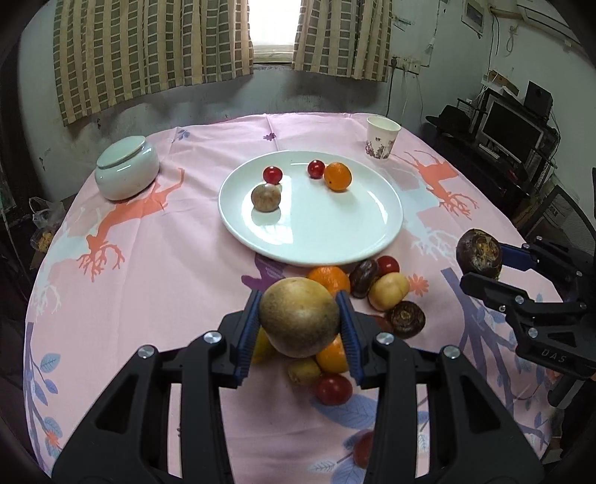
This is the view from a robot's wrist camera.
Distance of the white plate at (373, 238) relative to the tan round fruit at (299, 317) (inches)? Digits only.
8.5

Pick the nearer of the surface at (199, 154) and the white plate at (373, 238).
white plate at (373, 238)

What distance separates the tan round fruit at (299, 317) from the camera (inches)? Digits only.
3.8

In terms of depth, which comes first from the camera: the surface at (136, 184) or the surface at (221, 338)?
surface at (221, 338)

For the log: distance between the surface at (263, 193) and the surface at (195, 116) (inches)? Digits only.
33.5

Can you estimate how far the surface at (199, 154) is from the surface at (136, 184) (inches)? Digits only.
5.8

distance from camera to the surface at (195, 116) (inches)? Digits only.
33.8

